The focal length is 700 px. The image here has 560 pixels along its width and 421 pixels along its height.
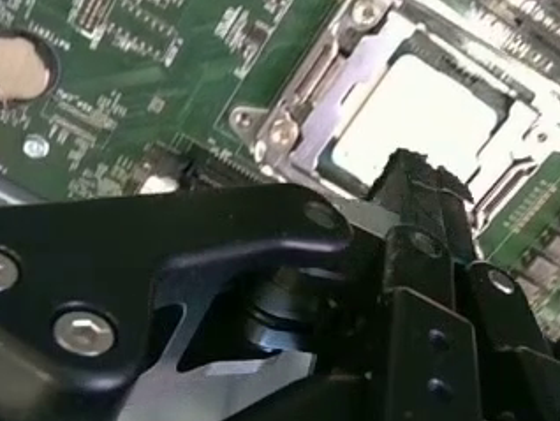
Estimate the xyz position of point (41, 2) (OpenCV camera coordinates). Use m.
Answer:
(-0.070, -0.062, 0.220)

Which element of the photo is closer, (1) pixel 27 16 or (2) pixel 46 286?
(2) pixel 46 286

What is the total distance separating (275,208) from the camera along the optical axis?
10.9 centimetres

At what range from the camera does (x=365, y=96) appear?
21.7 centimetres

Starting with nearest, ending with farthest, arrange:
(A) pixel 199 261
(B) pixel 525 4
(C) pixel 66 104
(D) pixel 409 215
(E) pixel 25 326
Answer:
(E) pixel 25 326 < (A) pixel 199 261 < (D) pixel 409 215 < (B) pixel 525 4 < (C) pixel 66 104

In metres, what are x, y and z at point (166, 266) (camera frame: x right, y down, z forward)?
(-0.014, 0.007, 0.087)

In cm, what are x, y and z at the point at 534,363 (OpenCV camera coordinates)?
(3.5, 2.1, 9.3)

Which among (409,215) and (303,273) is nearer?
(303,273)

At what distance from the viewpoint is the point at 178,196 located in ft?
0.332

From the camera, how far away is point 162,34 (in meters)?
0.221

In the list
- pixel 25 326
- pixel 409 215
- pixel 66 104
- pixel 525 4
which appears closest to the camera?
pixel 25 326

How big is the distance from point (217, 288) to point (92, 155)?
15.7 centimetres

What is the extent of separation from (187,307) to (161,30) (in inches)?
5.70

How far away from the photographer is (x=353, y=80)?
214mm

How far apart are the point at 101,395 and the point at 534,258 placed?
20.2 centimetres

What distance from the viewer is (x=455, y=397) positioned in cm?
8.0

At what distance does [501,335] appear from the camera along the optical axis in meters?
0.103

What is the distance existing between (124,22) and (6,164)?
0.066 metres

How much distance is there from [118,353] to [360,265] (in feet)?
0.169

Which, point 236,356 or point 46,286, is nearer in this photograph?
point 46,286

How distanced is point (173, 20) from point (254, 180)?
0.057 m

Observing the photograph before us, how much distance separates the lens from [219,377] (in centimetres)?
10.6

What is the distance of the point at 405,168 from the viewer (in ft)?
0.496
